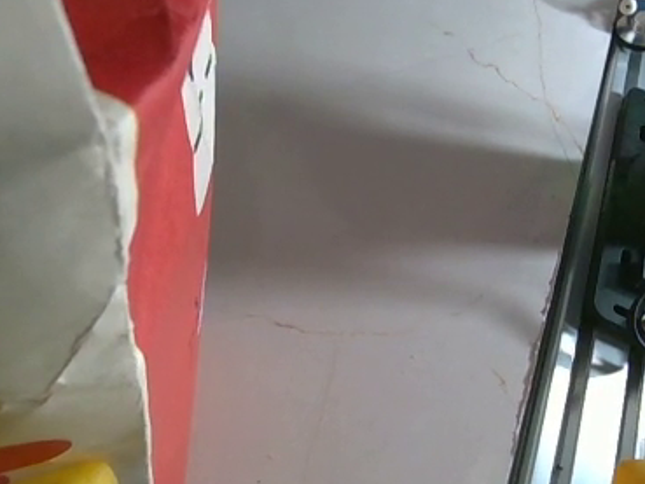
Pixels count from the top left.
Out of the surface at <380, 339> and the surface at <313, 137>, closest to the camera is the surface at <380, 339>.
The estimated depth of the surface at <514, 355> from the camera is 33.7 cm.
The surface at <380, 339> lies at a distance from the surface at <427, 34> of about 22.9 cm.
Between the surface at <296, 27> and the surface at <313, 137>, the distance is 8.9 cm.
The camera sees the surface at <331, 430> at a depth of 29.7 cm.
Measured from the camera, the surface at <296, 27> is 42.8 cm away.
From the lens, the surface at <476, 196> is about 38.7 cm away.
